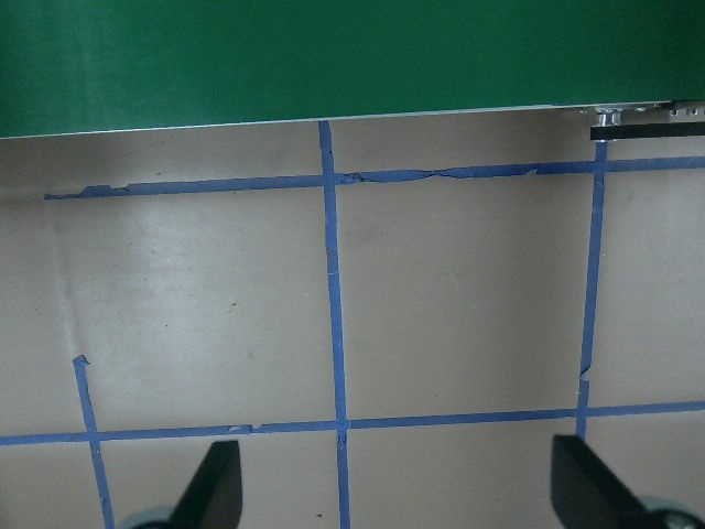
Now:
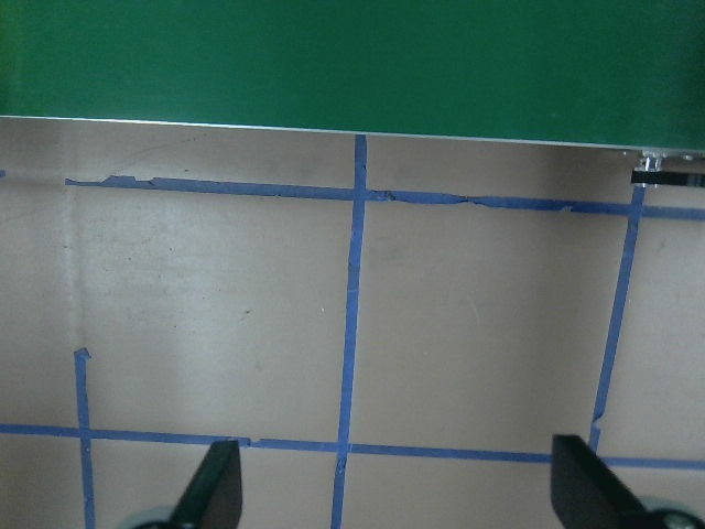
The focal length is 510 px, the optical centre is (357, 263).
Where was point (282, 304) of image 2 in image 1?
[267, 293]
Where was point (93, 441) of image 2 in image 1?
[102, 443]
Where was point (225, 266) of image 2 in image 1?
[207, 262]
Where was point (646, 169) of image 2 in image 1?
[603, 124]
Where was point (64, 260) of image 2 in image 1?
[52, 273]
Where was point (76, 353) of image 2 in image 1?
[75, 360]
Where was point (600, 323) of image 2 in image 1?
[577, 280]
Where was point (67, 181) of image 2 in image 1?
[46, 196]
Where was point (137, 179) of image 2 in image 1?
[112, 187]
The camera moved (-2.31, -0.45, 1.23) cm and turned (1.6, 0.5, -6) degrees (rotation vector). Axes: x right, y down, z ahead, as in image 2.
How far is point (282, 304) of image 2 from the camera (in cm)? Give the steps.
Same point in image 1: (267, 293)
Lens distortion: small
Without the rotation = (267, 293) rotated by (-1.6, -0.5, 6) degrees = (259, 298)
Shift in x = 259 - 282 = -23 px
Pixels from centre = 259 - 357 = -98 px
Depth = (focal length * move right - pixels from centre * move ahead) / shift = (510 * (-2.31) - (-98) * 1.23) / (-23) = (-1178.1 - (-120.54)) / (-23) = -1057.56 / (-23) = 46.0 cm
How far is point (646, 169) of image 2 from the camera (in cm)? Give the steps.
Same point in image 1: (603, 124)
Lens distortion: small
Without the rotation = (603, 124) rotated by (-1.6, -0.5, 6) degrees = (608, 166)
Shift in x = 608 - 646 = -38 px
Pixels from centre = 608 - 357 = 251 px
Depth = (focal length * move right - pixels from centre * move ahead) / shift = (510 * (-2.31) - 251 * 1.23) / (-38) = (-1178.1 - 308.73) / (-38) = -1486.83 / (-38) = 39.1 cm
